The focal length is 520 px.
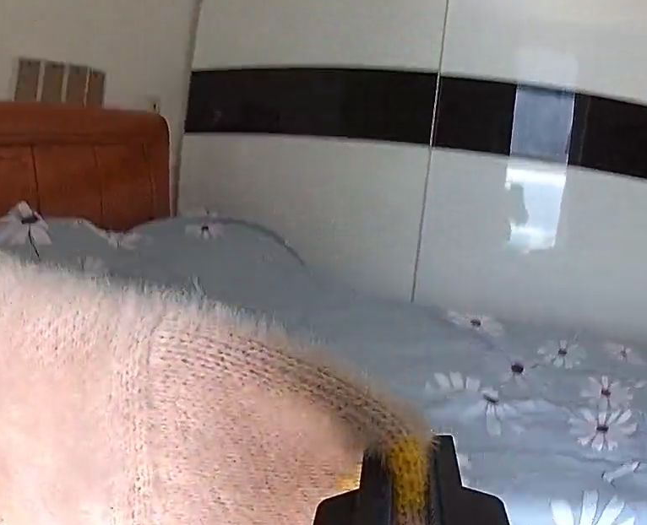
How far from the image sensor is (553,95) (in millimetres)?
1667

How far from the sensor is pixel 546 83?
5.474ft

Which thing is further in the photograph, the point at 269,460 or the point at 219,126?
the point at 219,126

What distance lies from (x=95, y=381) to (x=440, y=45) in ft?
6.238

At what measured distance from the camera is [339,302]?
1560mm

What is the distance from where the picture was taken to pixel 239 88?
81.59 inches

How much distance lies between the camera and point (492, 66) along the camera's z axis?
172.3cm

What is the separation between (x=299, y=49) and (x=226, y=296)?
111.7 cm

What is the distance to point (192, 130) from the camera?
2175 millimetres

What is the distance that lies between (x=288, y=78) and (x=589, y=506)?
184.8 cm

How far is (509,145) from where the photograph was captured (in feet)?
5.741

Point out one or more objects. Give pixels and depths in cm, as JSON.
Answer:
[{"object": "sweater", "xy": [109, 413], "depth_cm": 13.9}]

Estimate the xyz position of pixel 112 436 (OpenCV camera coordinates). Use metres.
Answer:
(-0.064, 0.050, 0.138)

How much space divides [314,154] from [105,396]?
6.241 ft

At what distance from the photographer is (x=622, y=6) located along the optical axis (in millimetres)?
1509

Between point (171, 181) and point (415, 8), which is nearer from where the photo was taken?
point (415, 8)

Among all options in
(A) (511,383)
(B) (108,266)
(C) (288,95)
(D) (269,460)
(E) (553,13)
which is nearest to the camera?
(D) (269,460)

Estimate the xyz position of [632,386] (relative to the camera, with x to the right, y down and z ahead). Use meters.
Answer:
(0.721, 0.285, 1.031)
